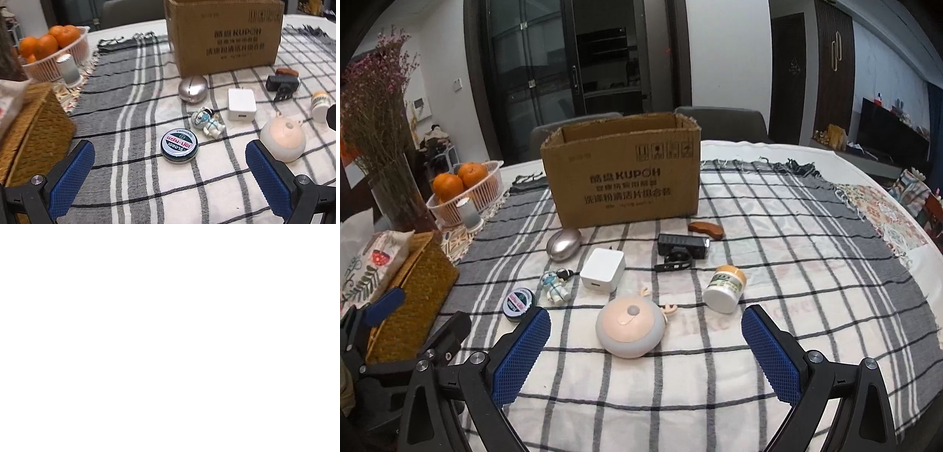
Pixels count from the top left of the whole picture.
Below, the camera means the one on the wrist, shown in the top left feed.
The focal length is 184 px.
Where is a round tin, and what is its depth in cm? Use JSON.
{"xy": [178, 145], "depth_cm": 22.6}
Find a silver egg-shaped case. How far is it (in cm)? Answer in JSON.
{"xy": [193, 88], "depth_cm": 30.3}
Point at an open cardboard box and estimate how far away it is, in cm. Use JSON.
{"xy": [224, 32], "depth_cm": 31.2}
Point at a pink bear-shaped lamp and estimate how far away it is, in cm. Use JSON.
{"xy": [283, 139], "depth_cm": 19.4}
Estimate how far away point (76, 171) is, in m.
0.084
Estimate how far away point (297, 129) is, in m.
0.199
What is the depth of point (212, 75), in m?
0.370
